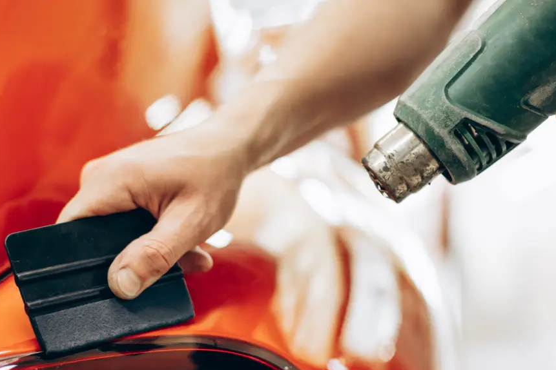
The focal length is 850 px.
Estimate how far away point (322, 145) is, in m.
0.620
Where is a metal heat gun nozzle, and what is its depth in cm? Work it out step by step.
Position in the image: (401, 164)
Endpoints: (364, 157), (441, 172)
Size in pixels = √((441 − 364)² + (172 − 157)²) = 78 px
Actual size ≈ 4.3 cm
Distance from the camera = focal length × actual size ÷ size in pixels = 850 × 4.3 ÷ 78 = 46.9 cm
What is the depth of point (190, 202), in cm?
50.8
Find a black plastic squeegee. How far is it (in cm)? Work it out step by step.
Position in the image: (83, 285)
Endpoints: (9, 260), (192, 310)
Size in pixels = √((192 − 9)² + (310 − 260)²) = 190 px
Actual size ≈ 10.2 cm
Distance from the camera = focal length × actual size ÷ size in pixels = 850 × 10.2 ÷ 190 = 45.6 cm
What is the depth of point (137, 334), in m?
0.443
